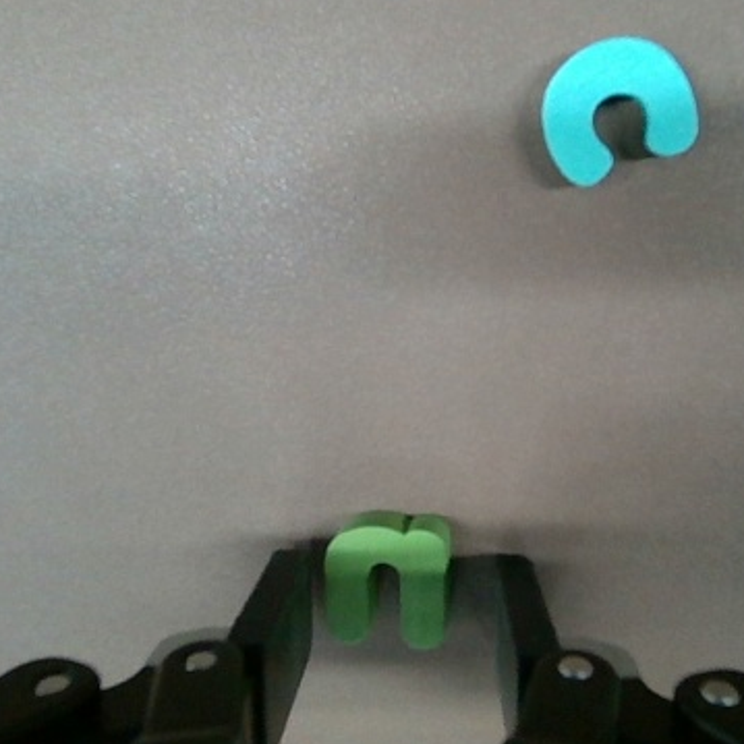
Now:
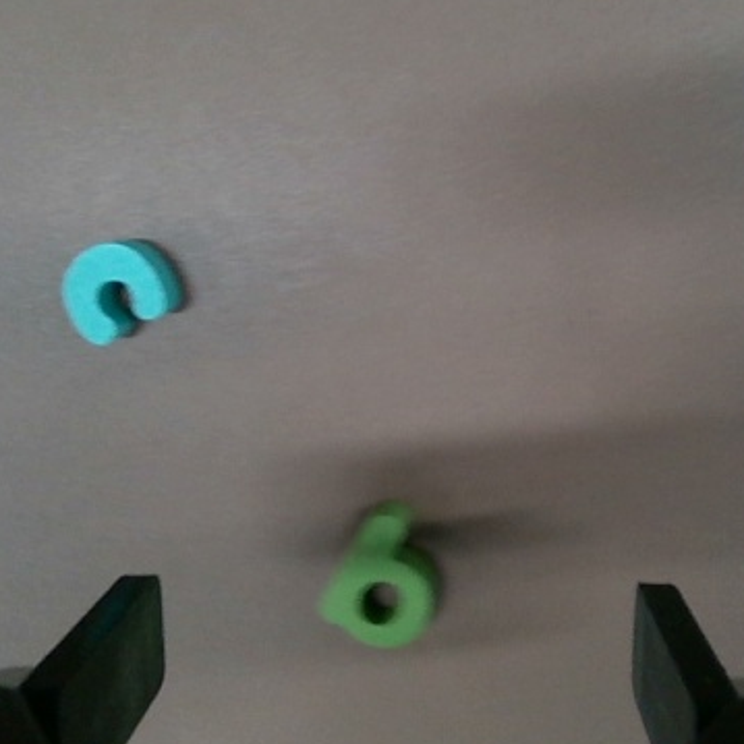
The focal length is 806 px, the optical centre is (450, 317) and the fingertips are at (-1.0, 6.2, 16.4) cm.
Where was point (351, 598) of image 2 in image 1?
out of view
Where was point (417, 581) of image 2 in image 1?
out of view
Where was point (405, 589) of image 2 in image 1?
out of view
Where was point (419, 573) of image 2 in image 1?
out of view
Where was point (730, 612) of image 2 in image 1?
out of view
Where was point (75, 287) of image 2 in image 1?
[565, 97]
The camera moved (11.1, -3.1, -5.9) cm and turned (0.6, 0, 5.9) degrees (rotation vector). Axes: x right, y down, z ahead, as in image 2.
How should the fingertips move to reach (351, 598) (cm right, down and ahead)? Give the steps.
In image 1: out of view, so can't triangulate
Depth ≈ 19.5 cm
Right of the camera = (x - centre x) * depth / focal length = (351 - 450) * 19.5 / 806 = -2.4 cm
Down from the camera = (y - centre y) * depth / focal length = (598 - 317) * 19.5 / 806 = 6.8 cm
From the fingertips = (right, down, depth) - fingertips = (-2.4, 6.8, 19.5) - (-1.0, 6.2, 16.4) = (-1.4, 0.6, 3.1) cm
Would closing now pinch that exact spot? no
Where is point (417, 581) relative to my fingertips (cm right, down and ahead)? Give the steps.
In image 1: out of view, so can't triangulate
Depth ≈ 19.4 cm
Right of the camera = (x - centre x) * depth / focal length = (417 - 450) * 19.4 / 806 = -0.8 cm
Down from the camera = (y - centre y) * depth / focal length = (581 - 317) * 19.4 / 806 = 6.4 cm
From the fingertips = (right, down, depth) - fingertips = (-0.8, 6.4, 19.4) - (-1.0, 6.2, 16.4) = (0.2, 0.2, 3.0) cm
Would closing now pinch that exact spot? no
